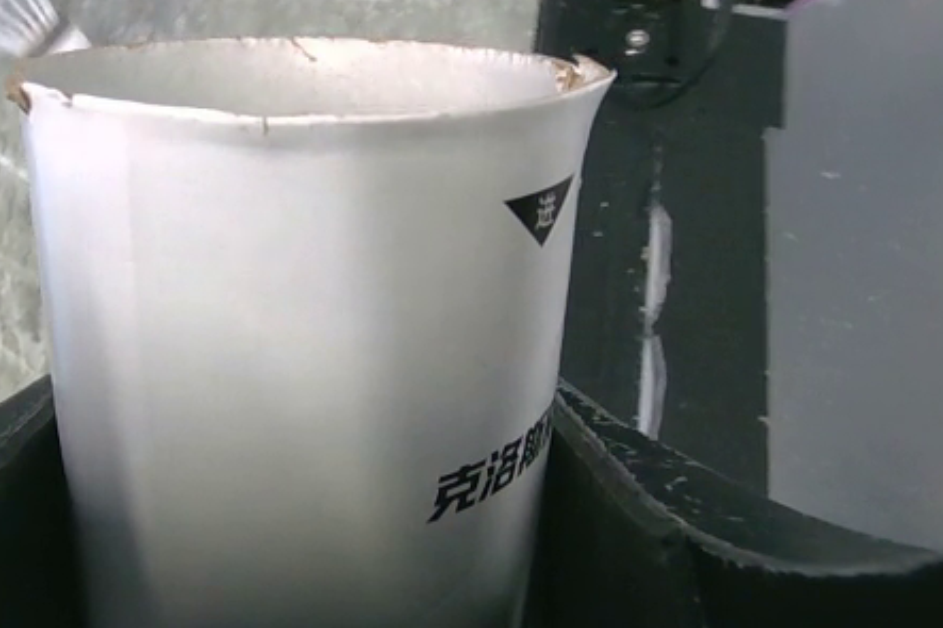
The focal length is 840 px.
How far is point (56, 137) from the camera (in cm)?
7.7
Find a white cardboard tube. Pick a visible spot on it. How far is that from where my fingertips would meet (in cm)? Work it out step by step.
Where the fingertips would meet: at (323, 366), depth ≈ 14.9 cm
White cardboard tube: at (305, 239), depth ≈ 7.1 cm
Forward = object depth - fingertip depth = 7.1 - 14.9 = -7.8 cm
Right of the fingertips ≈ 0.2 cm
Down from the fingertips ≈ -2.0 cm
Distance = √(forward² + right² + down²) = √((-7.8)² + 0.2² + (-2.0)²) = 8.1 cm
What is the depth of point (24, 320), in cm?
39.0
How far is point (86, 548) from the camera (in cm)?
9.7
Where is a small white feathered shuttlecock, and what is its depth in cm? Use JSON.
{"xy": [7, 15], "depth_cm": 34.5}
